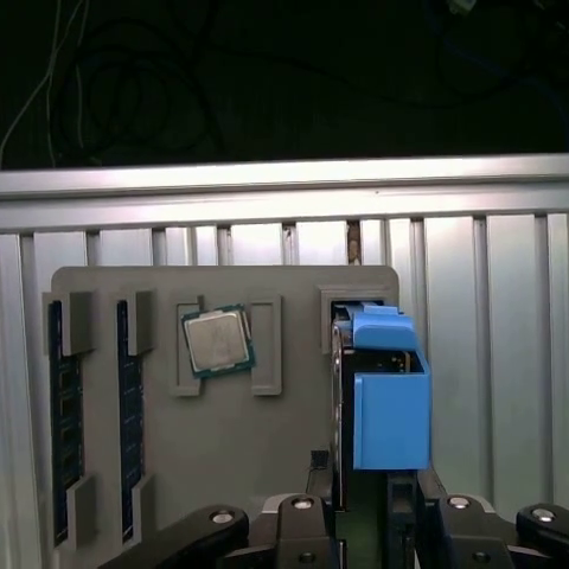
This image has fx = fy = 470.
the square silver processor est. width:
3.3cm
